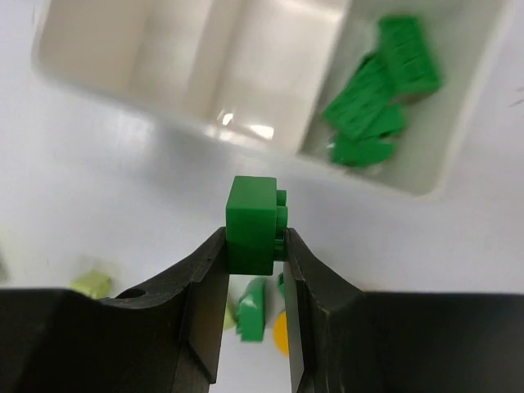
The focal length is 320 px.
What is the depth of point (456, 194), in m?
0.281
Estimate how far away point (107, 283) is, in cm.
30.8
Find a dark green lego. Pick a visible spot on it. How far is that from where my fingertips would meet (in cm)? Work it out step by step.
Where the fingertips would meet: pixel (256, 235), depth: about 14.9 cm
Dark green lego: pixel (255, 209), depth: about 12.2 cm
Ahead = object depth - fingertip depth = 12.2 - 14.9 = -2.7 cm
Right of the fingertips: about 0.1 cm
Down from the fingertips: about -1.3 cm
Straight-line distance = sqrt(ahead^2 + right^2 + down^2) = sqrt((-2.7)^2 + 0.1^2 + (-1.3)^2) = 3.0 cm
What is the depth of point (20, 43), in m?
0.295
